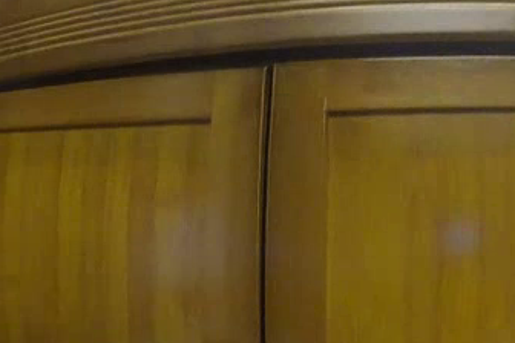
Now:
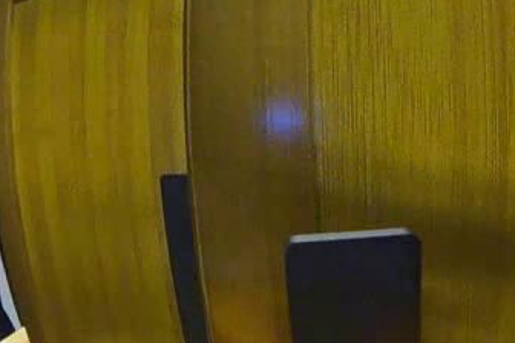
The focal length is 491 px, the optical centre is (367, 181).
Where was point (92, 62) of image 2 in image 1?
[67, 218]
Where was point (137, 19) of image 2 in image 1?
[115, 184]
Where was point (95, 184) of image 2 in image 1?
out of view
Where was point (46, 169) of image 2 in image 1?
[13, 318]
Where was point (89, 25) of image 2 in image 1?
[65, 178]
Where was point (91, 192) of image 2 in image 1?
out of view
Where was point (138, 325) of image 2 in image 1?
out of view
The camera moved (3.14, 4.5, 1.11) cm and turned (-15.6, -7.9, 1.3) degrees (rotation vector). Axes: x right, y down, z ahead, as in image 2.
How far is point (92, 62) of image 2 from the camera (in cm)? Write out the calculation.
In image 1: (67, 218)
Lens distortion: too large to triangulate
Depth ≈ 28.9 cm
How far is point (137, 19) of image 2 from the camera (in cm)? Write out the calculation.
In image 1: (115, 184)
Lens distortion: too large to triangulate
Depth ≈ 27.6 cm
